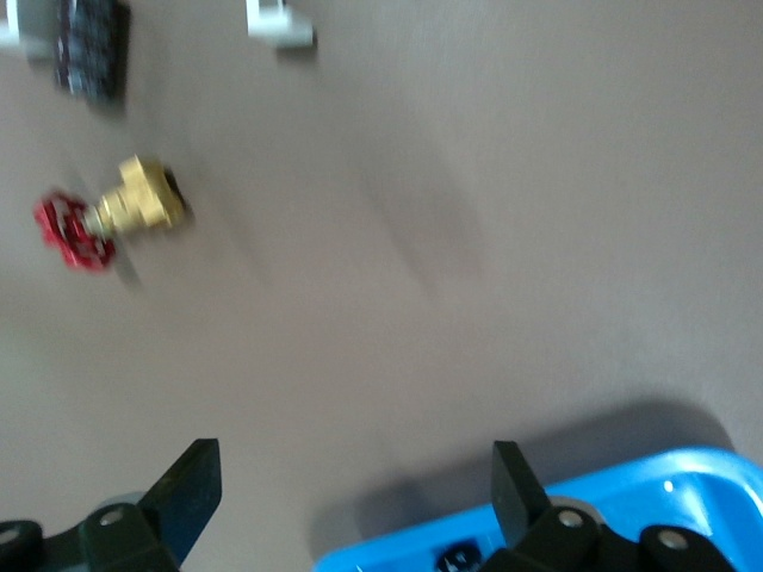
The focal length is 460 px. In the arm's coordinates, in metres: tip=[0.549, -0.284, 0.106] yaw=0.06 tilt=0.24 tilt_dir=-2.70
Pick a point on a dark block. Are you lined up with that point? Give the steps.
Dark block: at (91, 45)
Going straight down, the gripper lands at: (410, 362)
Gap right in the picture ≈ -0.178 m
Gap up in the picture ≈ 0.184 m
Picture right, in the arm's axes = (cos(yaw), sin(yaw)) = (cos(0.06), sin(0.06)) = (0.998, 0.060)
Picture up, in the arm's axes = (-sin(yaw), cos(yaw)) = (-0.060, 0.998)
Move = gap right × picture right + gap up × picture up = -0.178 × (0.998, 0.060) + 0.184 × (-0.060, 0.998) = (-0.189, 0.173) m
New position = tip + move = (0.549, -0.284) + (-0.189, 0.173) = (0.360, -0.111) m
Length of the move = √((-0.189)² + 0.173²) = 0.256 m
Lined up (within 0.02 m)? 0.256 ≥ 0.02, so no
